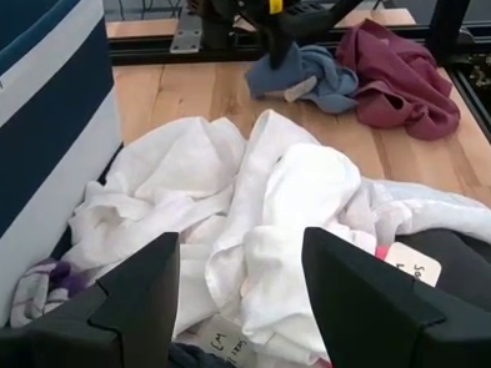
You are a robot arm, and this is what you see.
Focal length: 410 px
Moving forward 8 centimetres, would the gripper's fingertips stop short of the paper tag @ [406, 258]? Yes.
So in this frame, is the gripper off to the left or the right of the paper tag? Left.
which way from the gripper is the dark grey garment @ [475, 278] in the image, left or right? Right.
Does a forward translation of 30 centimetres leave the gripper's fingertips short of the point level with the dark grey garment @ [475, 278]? No.
